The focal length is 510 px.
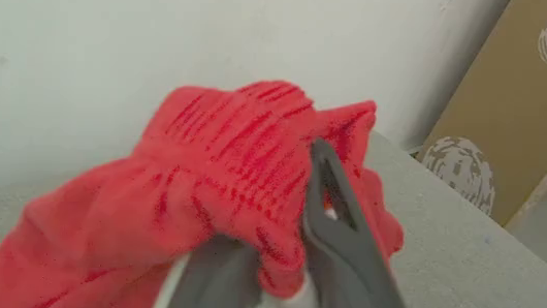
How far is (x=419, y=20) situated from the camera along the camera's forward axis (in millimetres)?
822

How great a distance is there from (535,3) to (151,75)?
678 mm

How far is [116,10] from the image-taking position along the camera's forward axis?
491mm

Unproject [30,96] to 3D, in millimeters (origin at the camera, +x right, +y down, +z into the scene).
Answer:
(-236, -56, 499)

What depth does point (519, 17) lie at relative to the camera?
34.03 inches

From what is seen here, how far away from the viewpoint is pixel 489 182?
1033mm

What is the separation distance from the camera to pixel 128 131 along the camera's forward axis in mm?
598

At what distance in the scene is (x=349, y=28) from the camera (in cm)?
72.0

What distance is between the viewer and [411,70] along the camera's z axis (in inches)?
36.02

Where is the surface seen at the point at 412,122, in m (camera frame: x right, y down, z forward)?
(0.299, -0.068, 1.066)

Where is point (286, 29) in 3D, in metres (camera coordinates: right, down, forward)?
(0.017, -0.161, 0.643)

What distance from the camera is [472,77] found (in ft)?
3.356

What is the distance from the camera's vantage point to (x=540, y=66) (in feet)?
2.779
